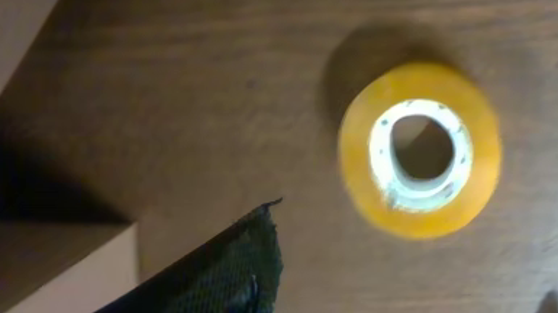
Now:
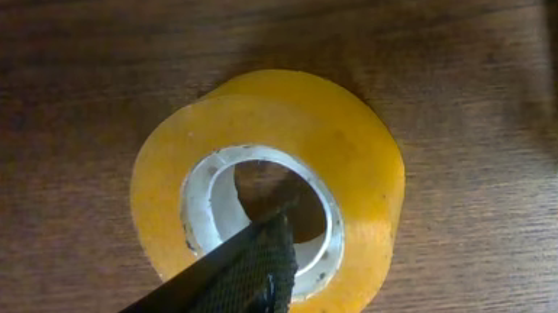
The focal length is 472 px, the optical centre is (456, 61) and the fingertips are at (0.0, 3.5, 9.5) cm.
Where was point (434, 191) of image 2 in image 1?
[516, 152]
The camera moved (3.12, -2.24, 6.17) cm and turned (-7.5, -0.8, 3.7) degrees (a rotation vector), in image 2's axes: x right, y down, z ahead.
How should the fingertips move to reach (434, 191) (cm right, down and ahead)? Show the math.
In image 1: (516, 152)
Lens distortion: small
Without the rotation = (516, 152) rotated by (7.5, 0.8, -3.7) degrees = (525, 85)
Shift in y = 85 − 191 = -106 px
Pixels from centre = 85 − 61 = 24 px
Depth = (focal length × move down − pixels from centre × move ahead) / shift = (472 × (-2.24) − 24 × 6.17) / (-106) = (-1057.28 − 148.08) / (-106) = -1205.36 / (-106) = 11.4 cm
Right of the camera = (x − centre x) × depth / focal length = (434 − 456) × 11.4 / 472 = -0.5 cm
Down from the camera = (y − centre y) × depth / focal length = (191 − 61) × 11.4 / 472 = 3.1 cm
Offset = (right, down, depth) − fingertips = (-0.5, 3.1, 11.4) − (0.0, 3.5, 9.5) = (-0.5, -0.4, 1.9) cm
If I closed now, would that point be between the fingertips? no
